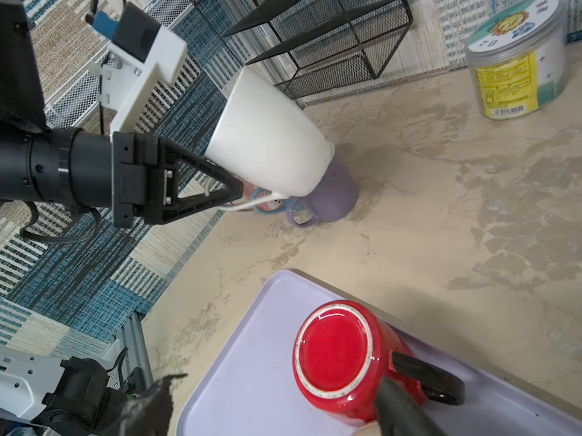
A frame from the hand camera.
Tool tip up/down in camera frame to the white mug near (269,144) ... up
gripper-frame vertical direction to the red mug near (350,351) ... down
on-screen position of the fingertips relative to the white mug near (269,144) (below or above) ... below
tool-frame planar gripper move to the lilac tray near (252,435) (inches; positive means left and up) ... +0.9, -9.6
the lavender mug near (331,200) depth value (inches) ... 15.8
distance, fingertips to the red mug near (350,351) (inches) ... 5.1
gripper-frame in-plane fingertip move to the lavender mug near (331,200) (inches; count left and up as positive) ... -3.5, -1.8
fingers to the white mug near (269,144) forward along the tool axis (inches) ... 7.0
